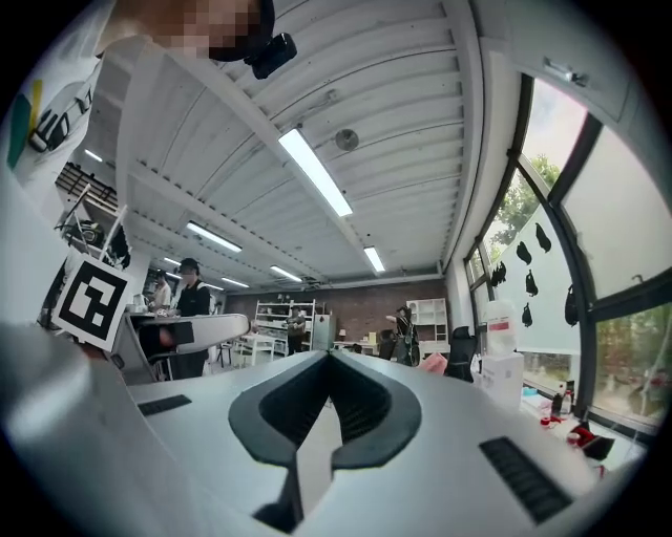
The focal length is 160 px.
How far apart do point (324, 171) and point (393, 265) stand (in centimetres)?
331.0

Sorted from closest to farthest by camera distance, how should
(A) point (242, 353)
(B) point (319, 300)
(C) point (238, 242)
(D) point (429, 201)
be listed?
(D) point (429, 201) < (A) point (242, 353) < (C) point (238, 242) < (B) point (319, 300)

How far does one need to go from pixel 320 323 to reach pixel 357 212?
326.5 cm

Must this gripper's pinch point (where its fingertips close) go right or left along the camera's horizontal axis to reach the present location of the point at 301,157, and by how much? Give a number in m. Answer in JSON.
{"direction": "left", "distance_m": 0.259}

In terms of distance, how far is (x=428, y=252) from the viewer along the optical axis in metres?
3.33

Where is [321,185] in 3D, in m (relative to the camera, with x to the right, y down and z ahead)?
(-0.099, -0.924, 1.530)

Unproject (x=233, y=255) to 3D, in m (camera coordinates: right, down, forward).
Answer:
(-2.603, -0.479, 3.830)

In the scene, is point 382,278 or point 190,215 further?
point 382,278

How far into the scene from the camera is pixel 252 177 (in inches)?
70.98

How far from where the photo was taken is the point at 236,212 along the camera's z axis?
243.0cm

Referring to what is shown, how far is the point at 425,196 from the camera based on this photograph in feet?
6.32

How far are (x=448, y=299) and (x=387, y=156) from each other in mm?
3579

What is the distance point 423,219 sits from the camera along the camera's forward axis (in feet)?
7.78

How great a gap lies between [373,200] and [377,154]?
2.356 feet

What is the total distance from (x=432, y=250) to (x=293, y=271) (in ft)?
11.99

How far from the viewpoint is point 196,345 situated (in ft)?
0.34

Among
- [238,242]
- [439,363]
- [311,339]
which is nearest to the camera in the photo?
[439,363]

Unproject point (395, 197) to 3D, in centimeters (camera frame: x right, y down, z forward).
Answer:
(90.3, -106.9, 202.2)

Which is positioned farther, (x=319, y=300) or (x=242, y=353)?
(x=319, y=300)

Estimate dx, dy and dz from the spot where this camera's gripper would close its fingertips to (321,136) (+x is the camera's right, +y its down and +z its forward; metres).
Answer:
(-0.089, -1.447, 1.214)

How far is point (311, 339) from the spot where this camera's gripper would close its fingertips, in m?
4.62

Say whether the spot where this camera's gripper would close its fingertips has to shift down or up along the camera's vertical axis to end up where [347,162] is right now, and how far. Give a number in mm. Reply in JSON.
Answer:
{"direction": "up", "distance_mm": 1330}

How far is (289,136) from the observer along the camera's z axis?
1.04 metres

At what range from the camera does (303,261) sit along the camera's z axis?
4218mm

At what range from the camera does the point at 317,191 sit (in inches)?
64.86

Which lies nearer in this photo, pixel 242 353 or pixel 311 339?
pixel 242 353

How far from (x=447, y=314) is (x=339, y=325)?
115.62 inches
